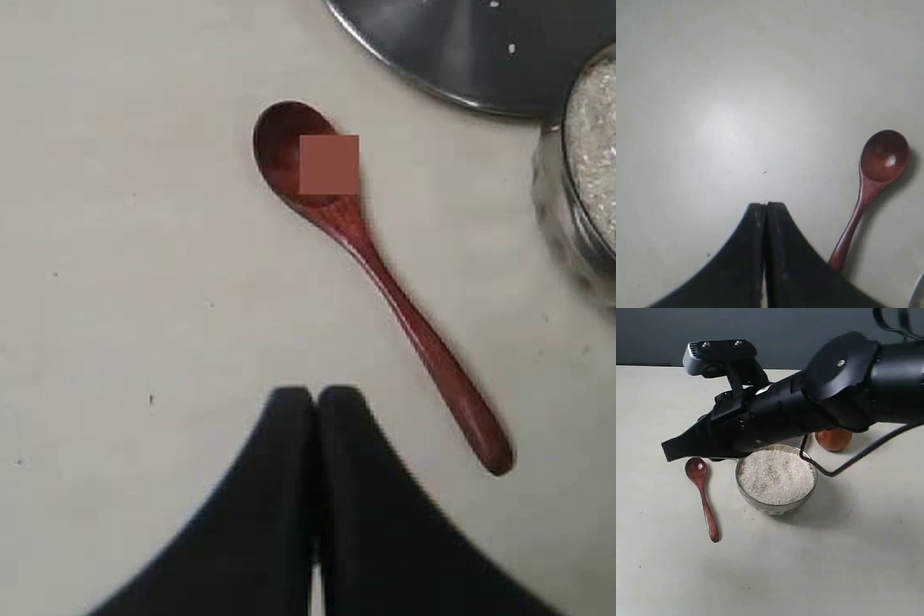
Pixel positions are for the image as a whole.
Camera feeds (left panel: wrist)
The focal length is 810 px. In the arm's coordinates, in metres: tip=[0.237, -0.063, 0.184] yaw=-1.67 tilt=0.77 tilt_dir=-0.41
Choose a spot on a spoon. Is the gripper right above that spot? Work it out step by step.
Spoon: pixel (382, 287)
Where the gripper would land: (155, 506)
Error right in the image ≈ 0.088 m
Error up in the image ≈ 0.088 m
Image right, in the arm's axes = (cos(yaw), sin(yaw)) = (cos(-1.67), sin(-1.67)) = (-0.099, -0.995)
Image up, in the arm's axes = (-sin(yaw), cos(yaw)) = (0.995, -0.099)
Move = error right × image right + error up × image up = 0.088 × (-0.099, -0.995) + 0.088 × (0.995, -0.099) = (0.079, -0.096) m
Goal = tip + move = (0.237, -0.063) + (0.079, -0.096) = (0.316, -0.159) m
Distance to move = √(0.079² + (-0.096)²) = 0.124 m
Lined up (within 0.02 m)? 0.124 ≥ 0.02, so no
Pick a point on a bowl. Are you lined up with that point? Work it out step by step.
Bowl: pixel (555, 205)
Where the gripper would land: (155, 506)
Error right in the image ≈ 0.145 m
Error up in the image ≈ 0.115 m
Image right, in the arm's axes = (cos(yaw), sin(yaw)) = (cos(-1.67), sin(-1.67)) = (-0.099, -0.995)
Image up, in the arm's axes = (-sin(yaw), cos(yaw)) = (0.995, -0.099)
Move = error right × image right + error up × image up = 0.145 × (-0.099, -0.995) + 0.115 × (0.995, -0.099) = (0.100, -0.156) m
Goal = tip + move = (0.237, -0.063) + (0.100, -0.156) = (0.337, -0.219) m
Distance to move = √(0.100² + (-0.156)²) = 0.185 m
Lined up (within 0.02 m)? 0.185 ≥ 0.02, so no
